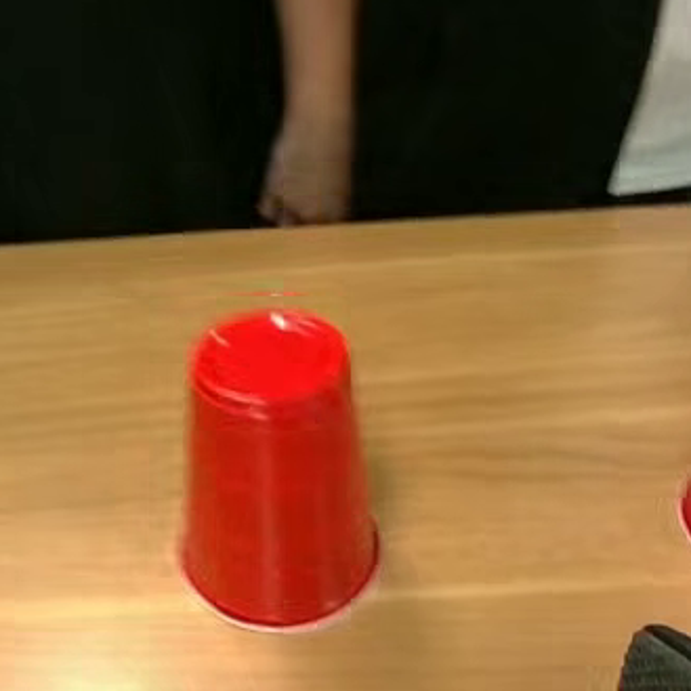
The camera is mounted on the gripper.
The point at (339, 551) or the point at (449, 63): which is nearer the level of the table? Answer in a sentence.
It's the point at (339, 551).
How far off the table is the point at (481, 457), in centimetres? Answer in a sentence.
It's 0.0 cm up.
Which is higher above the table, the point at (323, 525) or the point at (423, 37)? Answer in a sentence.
The point at (423, 37) is higher.
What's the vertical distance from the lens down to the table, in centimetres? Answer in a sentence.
The camera is at 30.1 cm.
